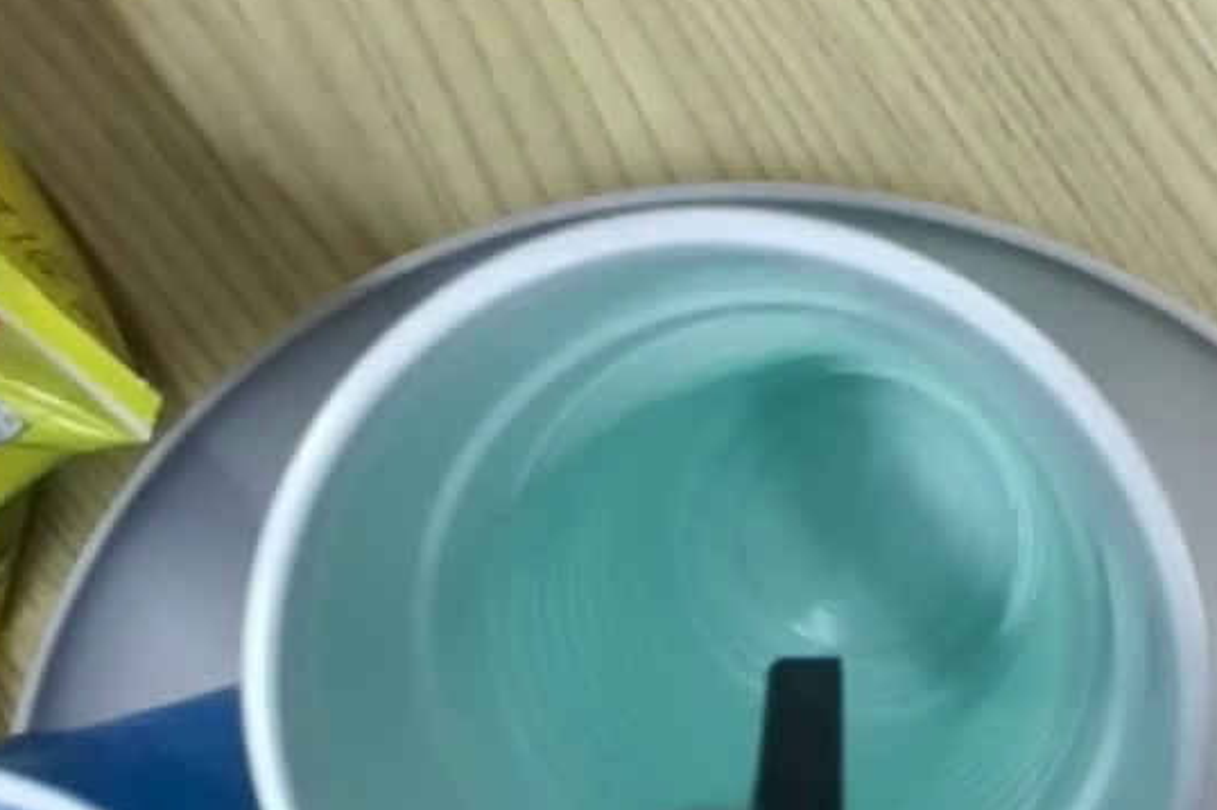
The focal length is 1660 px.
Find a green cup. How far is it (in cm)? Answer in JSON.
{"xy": [711, 449], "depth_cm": 25.2}
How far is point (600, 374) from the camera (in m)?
0.202
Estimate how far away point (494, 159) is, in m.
0.274
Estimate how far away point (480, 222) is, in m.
0.276
